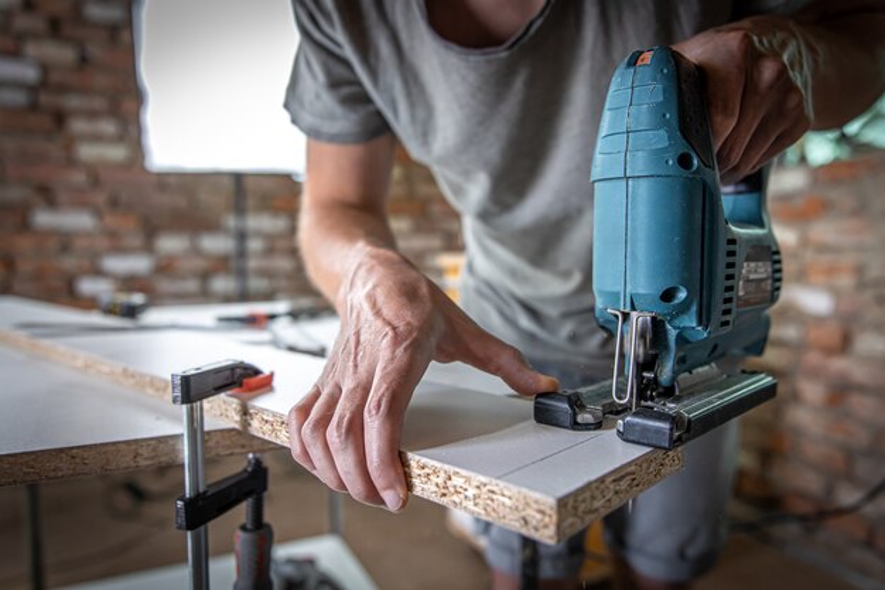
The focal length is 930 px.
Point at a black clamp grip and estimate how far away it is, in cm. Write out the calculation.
Pixel: (211, 381)
Edge pixels: (173, 392), (256, 367)
Span in pixels = √((256 - 173)² + (392 - 367)²) = 87 px
Real span ≈ 5.2 cm
Depth = focal length × real span / span in pixels = 930 × 5.2 / 87 = 55.6 cm
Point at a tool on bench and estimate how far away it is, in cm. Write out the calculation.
Pixel: (670, 265)
Edge pixels: (665, 47), (673, 446)
Span in pixels = √((673 - 665)² + (446 - 47)²) = 399 px
Real span ≈ 21.1 cm
Depth = focal length × real span / span in pixels = 930 × 21.1 / 399 = 49.2 cm
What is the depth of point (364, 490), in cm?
47.5
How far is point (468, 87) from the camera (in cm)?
69.0
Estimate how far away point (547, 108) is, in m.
0.685
